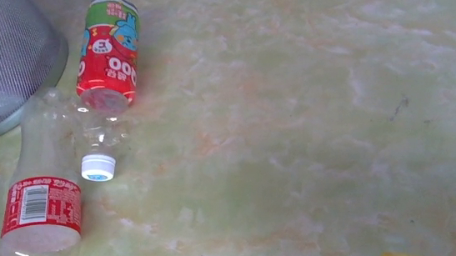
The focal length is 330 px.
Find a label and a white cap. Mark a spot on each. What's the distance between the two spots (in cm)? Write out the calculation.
Label: at (38, 199), depth ≈ 26.8 cm
White cap: at (97, 165), depth ≈ 30.0 cm
Gap in the image plane ≈ 4.7 cm
Depth gap = 30.0 − 26.8 = 3.2 cm
Distance = √(gap in the image plane² + depth gap²) = √(4.7² + 3.2²) = 5.7 cm
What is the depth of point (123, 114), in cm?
36.5
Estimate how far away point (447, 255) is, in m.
0.205
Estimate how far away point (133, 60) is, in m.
0.354
